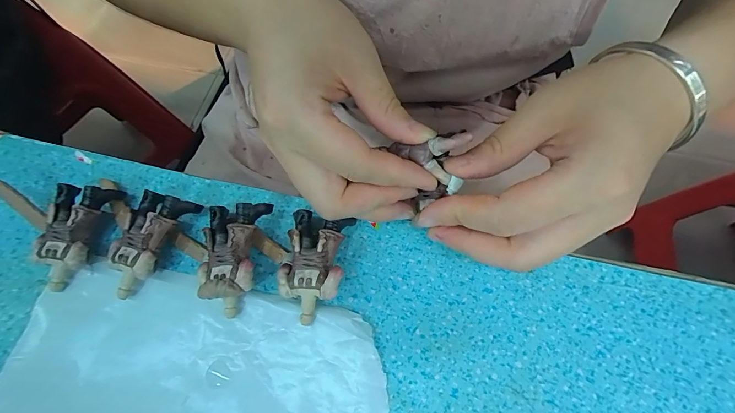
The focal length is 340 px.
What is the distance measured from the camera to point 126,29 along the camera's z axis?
1.151 m

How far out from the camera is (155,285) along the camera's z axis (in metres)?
0.193

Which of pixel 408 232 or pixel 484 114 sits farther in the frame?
pixel 484 114

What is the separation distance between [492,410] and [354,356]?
71 millimetres

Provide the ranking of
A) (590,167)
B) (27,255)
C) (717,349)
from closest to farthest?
1. (590,167)
2. (717,349)
3. (27,255)

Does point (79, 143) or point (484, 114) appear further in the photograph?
point (79, 143)

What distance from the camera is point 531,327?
0.177 meters

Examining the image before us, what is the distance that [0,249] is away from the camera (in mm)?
203

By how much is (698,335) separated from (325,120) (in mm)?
213

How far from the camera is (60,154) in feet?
0.752

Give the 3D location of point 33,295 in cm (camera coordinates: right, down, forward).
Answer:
(-18.8, 5.0, 19.2)

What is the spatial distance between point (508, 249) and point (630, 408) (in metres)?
0.095

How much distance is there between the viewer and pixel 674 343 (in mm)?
172

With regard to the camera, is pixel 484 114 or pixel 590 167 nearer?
pixel 590 167

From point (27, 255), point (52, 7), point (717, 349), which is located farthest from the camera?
point (52, 7)

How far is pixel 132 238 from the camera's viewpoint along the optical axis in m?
0.184

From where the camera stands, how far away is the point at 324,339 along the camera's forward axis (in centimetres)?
17.6

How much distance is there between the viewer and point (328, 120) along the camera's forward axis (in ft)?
0.478

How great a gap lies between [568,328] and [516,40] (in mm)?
159

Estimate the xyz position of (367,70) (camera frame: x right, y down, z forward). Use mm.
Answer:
(0, -64, 161)

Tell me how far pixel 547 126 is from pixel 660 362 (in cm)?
13.0

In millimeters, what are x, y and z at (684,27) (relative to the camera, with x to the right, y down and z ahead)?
(156, -88, 168)

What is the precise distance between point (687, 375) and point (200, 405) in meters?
0.240
